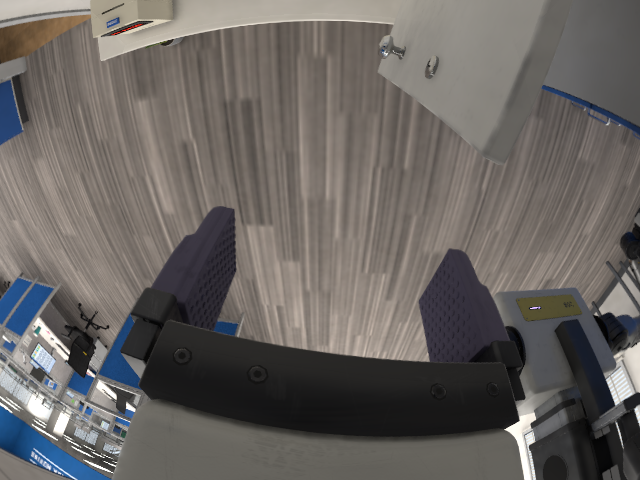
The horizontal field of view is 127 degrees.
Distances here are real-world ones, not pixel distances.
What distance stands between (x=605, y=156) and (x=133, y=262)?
4764 mm

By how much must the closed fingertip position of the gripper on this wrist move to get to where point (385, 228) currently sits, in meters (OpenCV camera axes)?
(0.503, -0.099, 2.081)

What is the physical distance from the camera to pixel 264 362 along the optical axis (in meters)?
0.060

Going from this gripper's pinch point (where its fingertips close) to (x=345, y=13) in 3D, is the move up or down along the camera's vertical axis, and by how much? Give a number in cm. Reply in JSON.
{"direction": "up", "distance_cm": 67.3}

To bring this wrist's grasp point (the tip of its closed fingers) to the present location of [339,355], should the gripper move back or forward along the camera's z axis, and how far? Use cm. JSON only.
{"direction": "back", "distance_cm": 6.6}

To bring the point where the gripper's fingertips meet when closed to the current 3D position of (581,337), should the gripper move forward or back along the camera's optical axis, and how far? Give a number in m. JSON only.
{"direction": "forward", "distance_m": 0.284}

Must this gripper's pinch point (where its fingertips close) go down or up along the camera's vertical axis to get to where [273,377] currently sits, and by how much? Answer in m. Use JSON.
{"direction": "down", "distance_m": 0.021}

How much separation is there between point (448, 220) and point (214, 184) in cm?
183.7

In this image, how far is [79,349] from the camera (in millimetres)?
3022

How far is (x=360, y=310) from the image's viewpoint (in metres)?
2.847

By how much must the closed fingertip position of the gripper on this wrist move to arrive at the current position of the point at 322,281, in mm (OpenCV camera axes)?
(15, 370, 2490)

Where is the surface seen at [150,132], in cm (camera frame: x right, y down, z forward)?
(-127.7, -81.0, 181.0)

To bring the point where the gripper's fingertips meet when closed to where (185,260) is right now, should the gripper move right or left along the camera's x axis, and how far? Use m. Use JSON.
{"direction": "left", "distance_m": 0.052}

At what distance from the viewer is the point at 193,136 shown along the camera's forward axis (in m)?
1.833

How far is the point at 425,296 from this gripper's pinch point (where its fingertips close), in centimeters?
4.9

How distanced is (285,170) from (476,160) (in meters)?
1.368

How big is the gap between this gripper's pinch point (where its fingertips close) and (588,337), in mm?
735

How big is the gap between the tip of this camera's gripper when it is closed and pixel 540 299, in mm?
694

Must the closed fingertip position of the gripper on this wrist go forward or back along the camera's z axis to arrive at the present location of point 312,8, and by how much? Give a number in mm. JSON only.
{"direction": "forward", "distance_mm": 526}

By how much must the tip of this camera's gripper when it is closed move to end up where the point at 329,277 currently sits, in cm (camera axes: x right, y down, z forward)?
(7.7, 32.8, 245.2)
